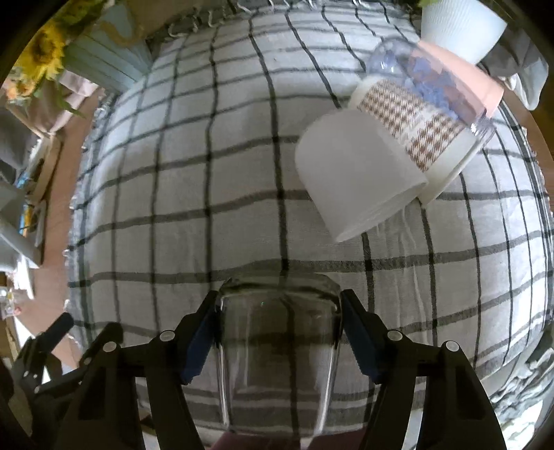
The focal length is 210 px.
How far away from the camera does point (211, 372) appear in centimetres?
14.3

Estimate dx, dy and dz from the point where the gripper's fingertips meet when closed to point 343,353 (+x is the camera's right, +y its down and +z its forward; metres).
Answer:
(0.045, 0.048, 0.004)

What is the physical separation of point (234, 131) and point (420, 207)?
6.75 inches

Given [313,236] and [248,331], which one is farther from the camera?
[313,236]

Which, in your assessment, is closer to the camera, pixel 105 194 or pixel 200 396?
pixel 200 396

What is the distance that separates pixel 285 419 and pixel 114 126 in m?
0.369

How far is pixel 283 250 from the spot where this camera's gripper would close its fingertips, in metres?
0.035

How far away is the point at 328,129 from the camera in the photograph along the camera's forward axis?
10.2cm

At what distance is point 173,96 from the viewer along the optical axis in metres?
0.195

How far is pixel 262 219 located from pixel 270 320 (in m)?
0.088

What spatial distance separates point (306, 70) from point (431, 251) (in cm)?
21.6

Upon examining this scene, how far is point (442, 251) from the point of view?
0.441ft

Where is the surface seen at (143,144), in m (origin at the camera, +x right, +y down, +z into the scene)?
(-0.154, -0.104, 0.187)

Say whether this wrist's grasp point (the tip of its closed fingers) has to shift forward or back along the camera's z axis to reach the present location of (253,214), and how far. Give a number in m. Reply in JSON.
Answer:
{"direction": "forward", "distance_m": 0.030}

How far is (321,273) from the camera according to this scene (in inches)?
5.74

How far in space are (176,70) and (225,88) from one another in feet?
0.386

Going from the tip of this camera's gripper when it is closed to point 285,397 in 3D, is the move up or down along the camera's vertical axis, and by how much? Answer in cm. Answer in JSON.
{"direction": "down", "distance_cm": 3.3}

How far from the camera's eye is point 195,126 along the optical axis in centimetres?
18.0

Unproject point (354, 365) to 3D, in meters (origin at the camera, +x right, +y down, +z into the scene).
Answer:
(0.055, 0.095, 0.131)

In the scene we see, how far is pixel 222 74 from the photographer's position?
191 millimetres

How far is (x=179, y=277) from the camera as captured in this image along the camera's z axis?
159 mm

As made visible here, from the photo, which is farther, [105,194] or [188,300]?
[105,194]

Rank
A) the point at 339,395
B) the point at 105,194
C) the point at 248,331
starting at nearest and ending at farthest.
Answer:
the point at 248,331, the point at 339,395, the point at 105,194

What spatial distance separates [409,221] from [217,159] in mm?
166

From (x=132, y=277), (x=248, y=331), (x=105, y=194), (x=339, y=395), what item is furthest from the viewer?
(x=105, y=194)

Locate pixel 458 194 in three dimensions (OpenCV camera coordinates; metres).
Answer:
(0.160, -0.038, 0.139)

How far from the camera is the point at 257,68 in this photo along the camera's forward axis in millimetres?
185
